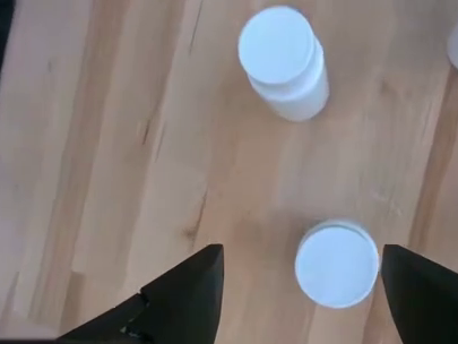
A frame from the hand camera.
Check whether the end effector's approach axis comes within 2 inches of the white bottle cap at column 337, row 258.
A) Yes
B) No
A
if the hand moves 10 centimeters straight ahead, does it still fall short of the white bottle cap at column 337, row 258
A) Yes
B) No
B
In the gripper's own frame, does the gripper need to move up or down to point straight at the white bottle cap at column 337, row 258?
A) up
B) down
B
